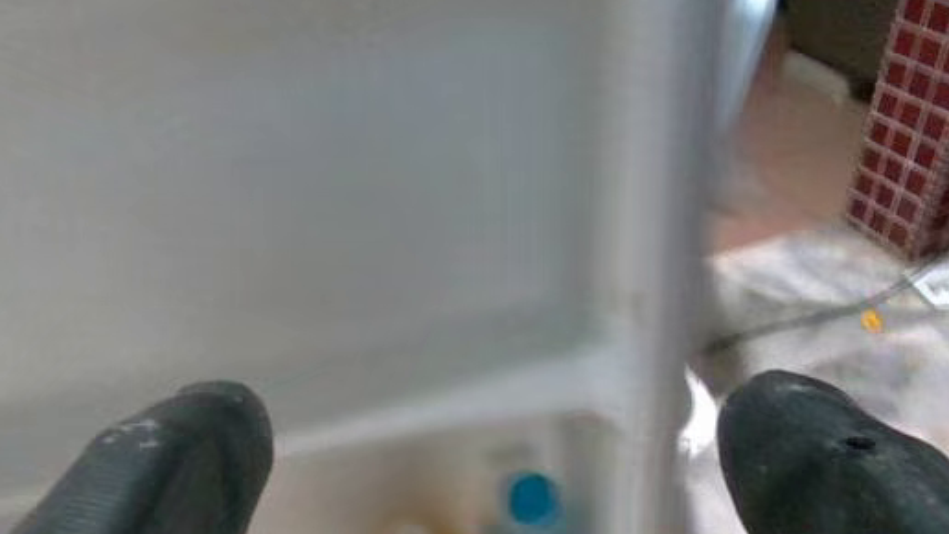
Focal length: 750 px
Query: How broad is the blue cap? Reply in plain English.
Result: Roughly 3.1 cm.
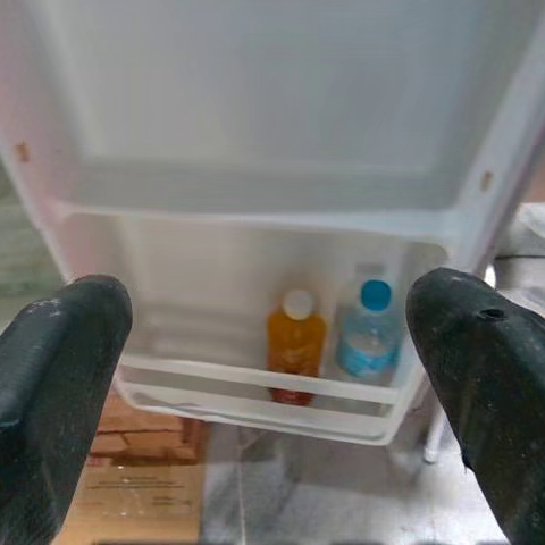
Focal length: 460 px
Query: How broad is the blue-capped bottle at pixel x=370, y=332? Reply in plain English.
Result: Roughly 6.4 cm.
